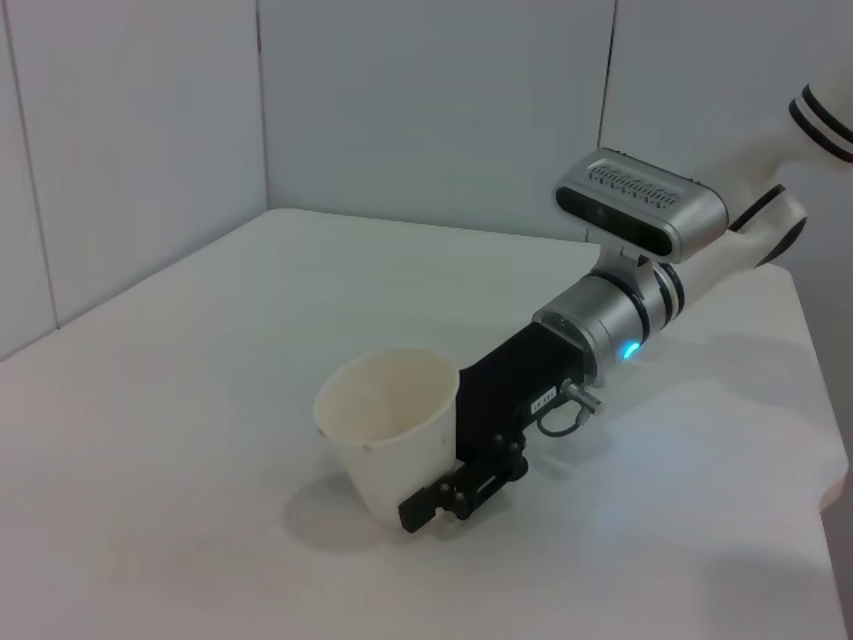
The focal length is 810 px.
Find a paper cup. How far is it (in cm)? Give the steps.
Position in the image: (388, 424)
Edges: (360, 356), (438, 479)
Span in the image = √((438 − 360)² + (479 − 356)²) = 146 px
True span ≈ 7.9 cm
Depth = focal length × true span / span in the image = 810 × 7.9 / 146 = 43.8 cm
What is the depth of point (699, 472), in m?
0.503
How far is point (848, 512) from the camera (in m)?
0.748
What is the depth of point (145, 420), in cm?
53.4
